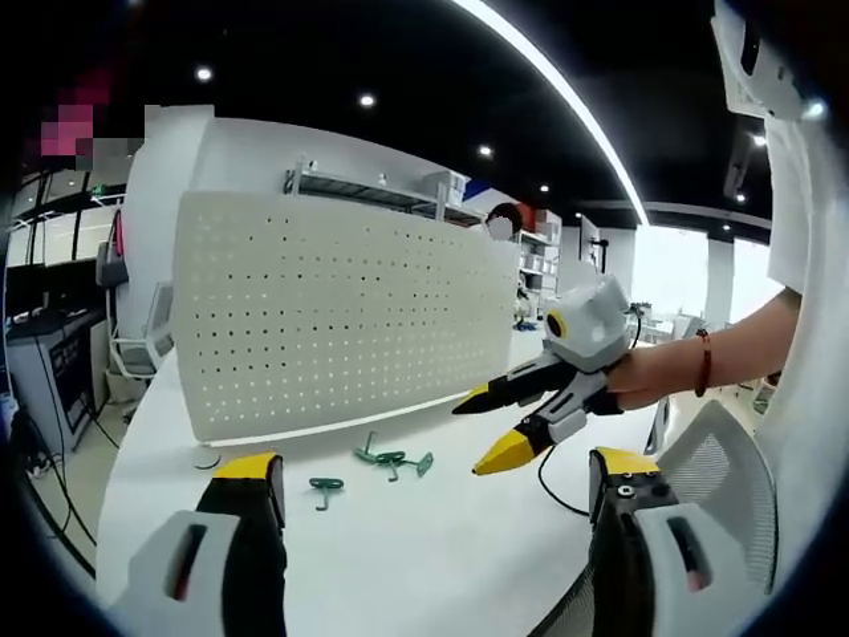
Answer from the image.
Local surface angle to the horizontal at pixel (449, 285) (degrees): 90
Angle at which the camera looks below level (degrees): 9
